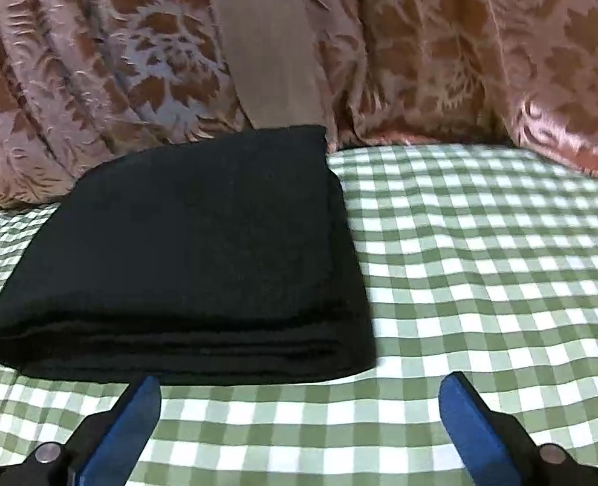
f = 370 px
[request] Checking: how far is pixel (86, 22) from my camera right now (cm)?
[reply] 30.6 centimeters.
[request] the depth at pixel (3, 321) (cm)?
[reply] 20.4 centimeters.
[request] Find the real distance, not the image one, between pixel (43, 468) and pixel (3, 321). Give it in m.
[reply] 0.219 meters.
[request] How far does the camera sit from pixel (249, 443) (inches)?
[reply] 7.1 inches.
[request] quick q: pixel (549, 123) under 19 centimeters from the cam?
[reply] No.
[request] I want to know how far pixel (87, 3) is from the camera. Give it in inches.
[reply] 11.5 inches.
